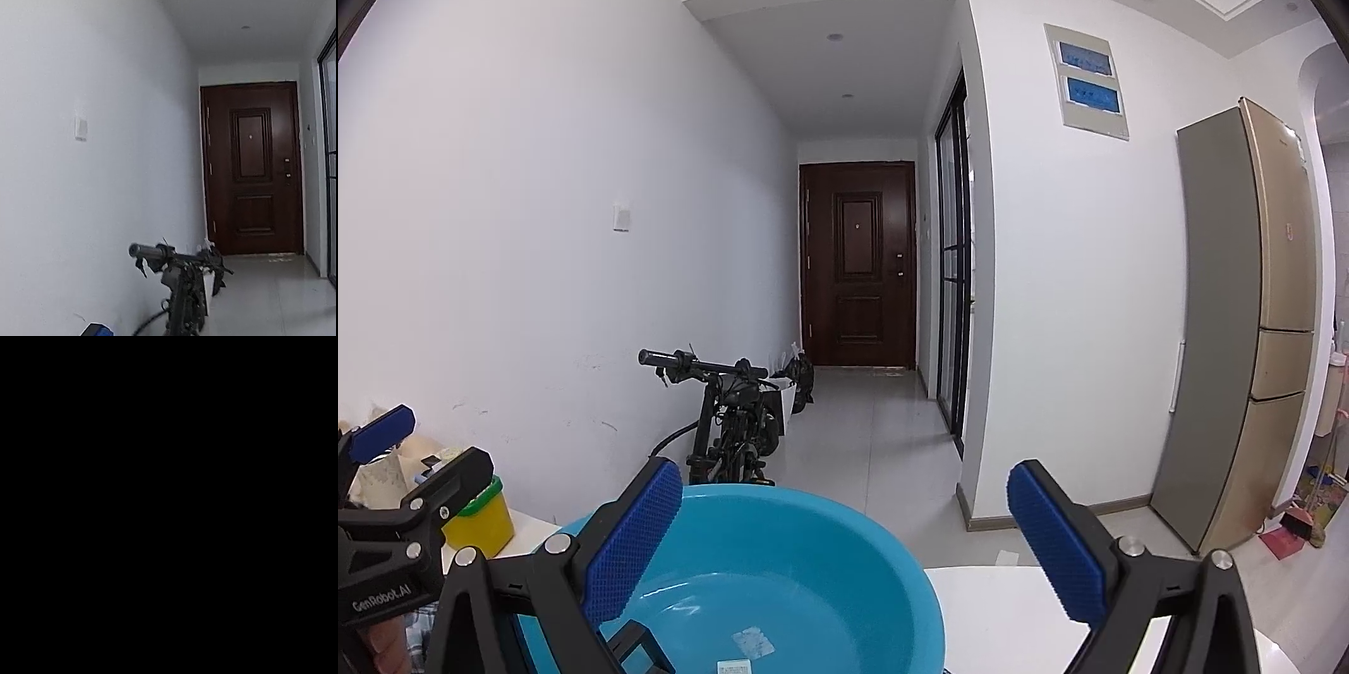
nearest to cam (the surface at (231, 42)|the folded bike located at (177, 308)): the folded bike located at (177, 308)
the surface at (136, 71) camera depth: 1.85 m
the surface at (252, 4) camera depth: 2.40 m
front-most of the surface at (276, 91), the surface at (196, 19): the surface at (196, 19)
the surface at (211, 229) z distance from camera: 4.00 m
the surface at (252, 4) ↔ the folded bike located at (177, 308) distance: 2.40 m
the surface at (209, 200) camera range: 4.01 m
